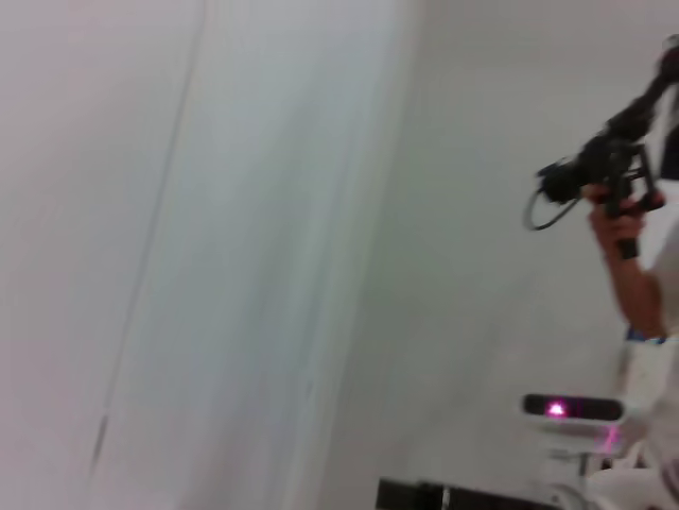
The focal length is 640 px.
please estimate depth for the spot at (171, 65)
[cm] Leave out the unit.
63.4
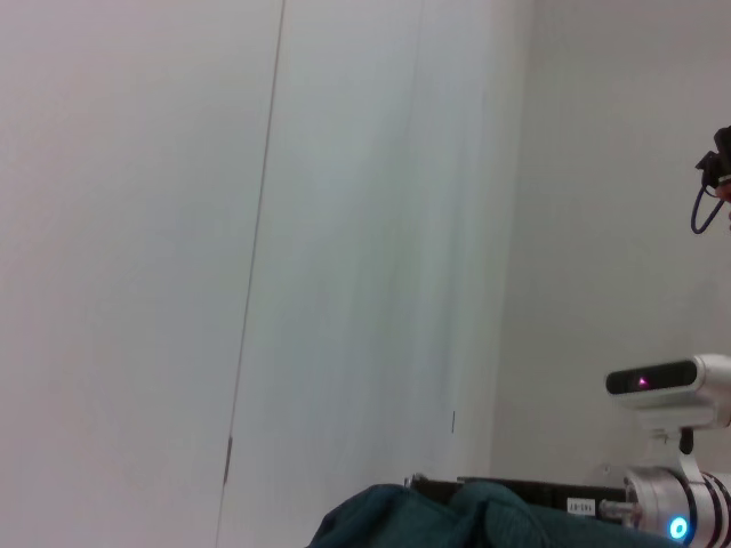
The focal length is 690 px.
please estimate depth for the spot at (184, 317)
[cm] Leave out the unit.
60.3
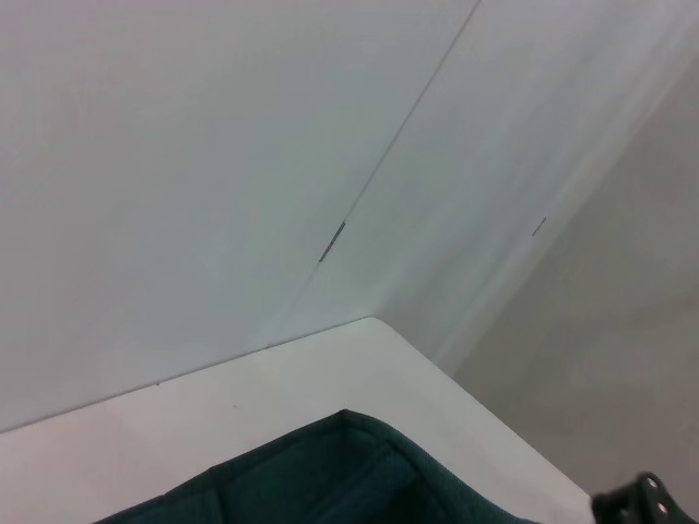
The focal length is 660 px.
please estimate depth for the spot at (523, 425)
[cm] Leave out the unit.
174.9
